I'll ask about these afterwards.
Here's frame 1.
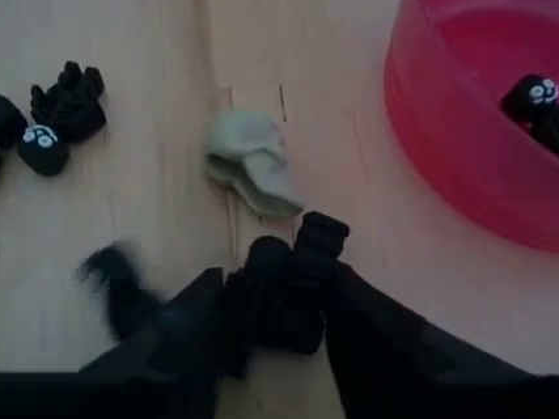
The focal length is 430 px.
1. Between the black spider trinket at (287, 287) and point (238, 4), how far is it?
About 10.4 cm
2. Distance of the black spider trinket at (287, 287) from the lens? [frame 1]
About 10.5 cm
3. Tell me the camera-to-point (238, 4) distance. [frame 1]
About 15.1 cm
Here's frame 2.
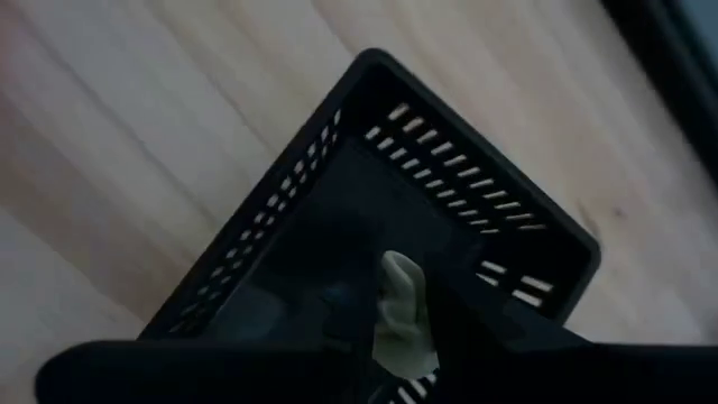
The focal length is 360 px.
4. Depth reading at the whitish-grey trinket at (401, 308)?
About 9.5 cm
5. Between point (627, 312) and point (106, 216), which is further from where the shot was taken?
Point (627, 312)
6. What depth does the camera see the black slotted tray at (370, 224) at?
About 16.7 cm
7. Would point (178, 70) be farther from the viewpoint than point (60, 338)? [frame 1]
Yes
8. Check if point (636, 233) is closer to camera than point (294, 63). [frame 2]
No
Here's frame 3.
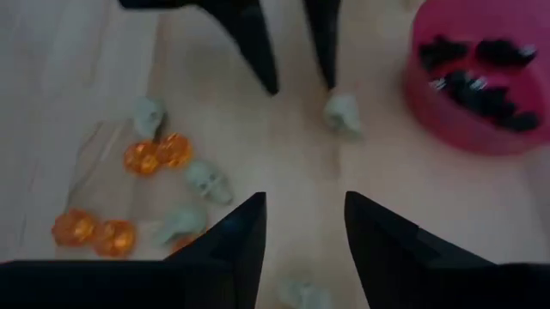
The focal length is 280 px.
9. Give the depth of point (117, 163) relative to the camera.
About 19.8 cm
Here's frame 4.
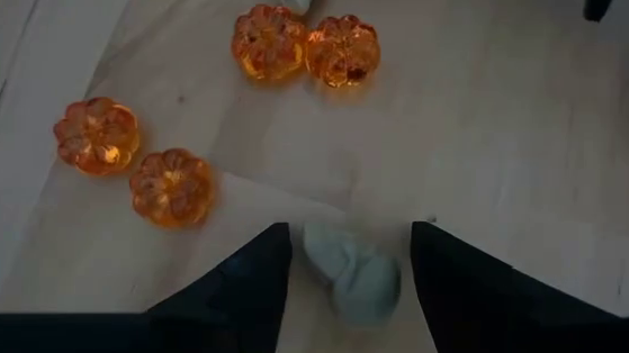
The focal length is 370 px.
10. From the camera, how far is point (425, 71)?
About 11.5 cm
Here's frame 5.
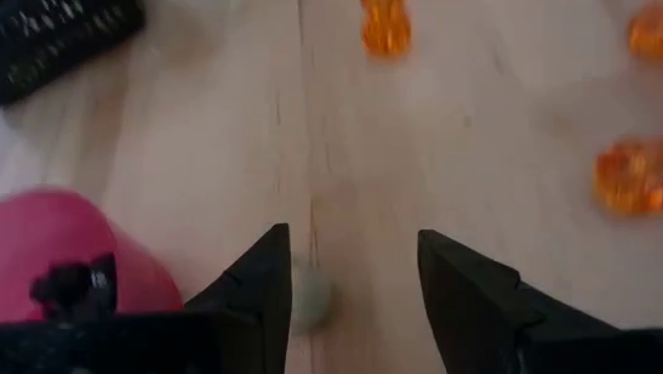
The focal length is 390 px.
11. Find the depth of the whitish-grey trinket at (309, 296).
About 12.9 cm
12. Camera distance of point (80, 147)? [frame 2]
About 14.2 cm
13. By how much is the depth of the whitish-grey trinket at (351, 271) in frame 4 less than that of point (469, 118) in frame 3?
4.3 cm
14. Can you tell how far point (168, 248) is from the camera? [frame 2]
About 15.1 cm
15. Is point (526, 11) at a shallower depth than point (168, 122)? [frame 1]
No
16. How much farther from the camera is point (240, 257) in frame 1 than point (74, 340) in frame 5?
8.0 cm
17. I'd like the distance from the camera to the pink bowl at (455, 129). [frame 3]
About 16.3 cm
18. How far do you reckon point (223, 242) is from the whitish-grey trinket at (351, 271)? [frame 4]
About 3.8 cm
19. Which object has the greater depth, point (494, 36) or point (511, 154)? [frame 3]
Point (494, 36)
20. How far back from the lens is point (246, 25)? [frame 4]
About 10.6 cm
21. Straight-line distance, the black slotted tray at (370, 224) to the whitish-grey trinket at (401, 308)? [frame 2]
About 7.4 cm
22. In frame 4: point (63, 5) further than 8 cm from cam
Yes
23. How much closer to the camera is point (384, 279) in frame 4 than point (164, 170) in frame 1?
2.2 cm
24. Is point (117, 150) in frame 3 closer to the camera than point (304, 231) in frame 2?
No
